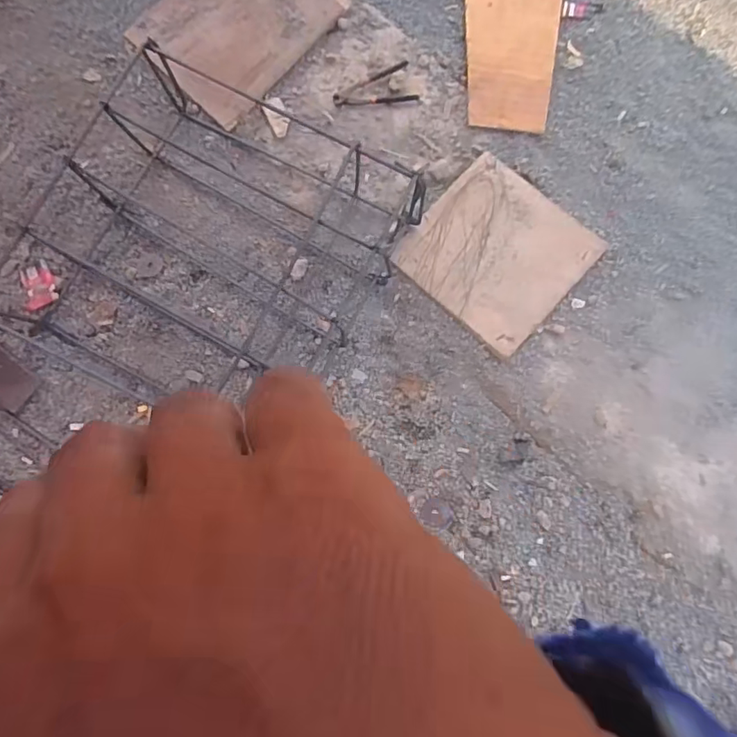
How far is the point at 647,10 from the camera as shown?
55.74 inches

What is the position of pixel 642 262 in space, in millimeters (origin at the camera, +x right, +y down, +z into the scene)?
(692, -269, 1362)

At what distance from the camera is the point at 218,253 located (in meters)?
1.373

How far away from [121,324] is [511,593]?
1.167m

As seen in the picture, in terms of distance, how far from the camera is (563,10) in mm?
1431

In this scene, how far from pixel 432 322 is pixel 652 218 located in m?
0.618

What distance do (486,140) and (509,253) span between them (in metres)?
0.313

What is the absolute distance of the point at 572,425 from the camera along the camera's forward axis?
52.83 inches

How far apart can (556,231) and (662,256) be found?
274 millimetres

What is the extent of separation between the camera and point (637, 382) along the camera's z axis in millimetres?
1364

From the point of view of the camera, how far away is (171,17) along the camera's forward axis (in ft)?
4.634

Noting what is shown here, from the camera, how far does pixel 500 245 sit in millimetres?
1357

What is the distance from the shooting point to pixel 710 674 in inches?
51.14

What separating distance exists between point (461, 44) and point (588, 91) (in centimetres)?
36.1

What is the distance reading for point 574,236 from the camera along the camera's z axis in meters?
1.360

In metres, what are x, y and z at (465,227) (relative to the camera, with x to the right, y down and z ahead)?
(0.246, -0.362, 1.364)

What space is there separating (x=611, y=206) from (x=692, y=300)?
1.023ft

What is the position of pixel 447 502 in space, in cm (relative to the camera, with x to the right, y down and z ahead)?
(18.9, 32.2, 130.0)
